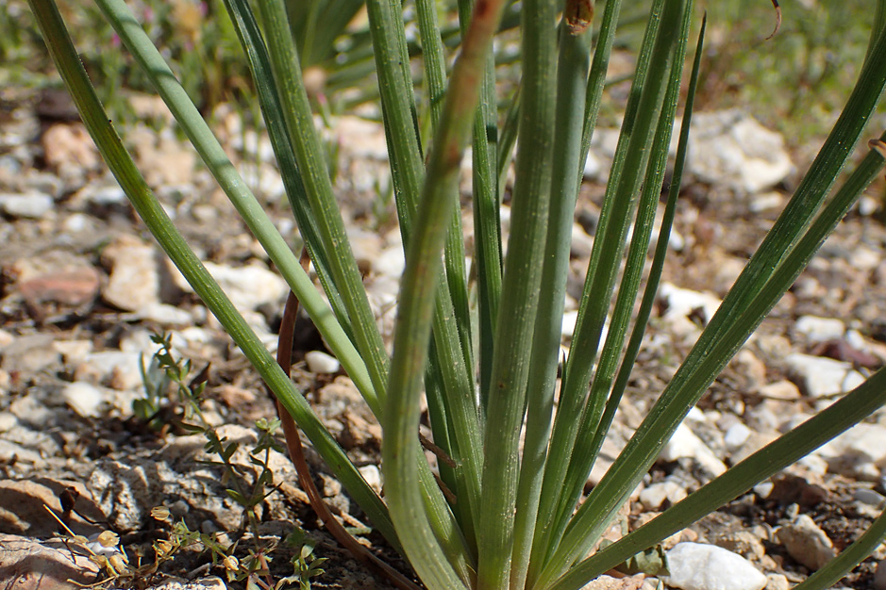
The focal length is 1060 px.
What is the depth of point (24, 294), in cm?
21.7
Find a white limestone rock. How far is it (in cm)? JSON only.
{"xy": [877, 453], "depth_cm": 20.2}
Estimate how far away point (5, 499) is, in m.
0.154
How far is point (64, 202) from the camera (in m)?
0.252
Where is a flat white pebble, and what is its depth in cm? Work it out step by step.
Position in the image: (711, 570)
Edge pixels: (666, 560), (765, 583)
Span in pixels = sqrt((765 - 666)^2 + (583 - 560)^2) = 102 px
Physical span ≈ 1.6 cm
Distance from the camera = focal length * physical span / span in pixels = 1060 * 1.6 / 102 = 16.6 cm
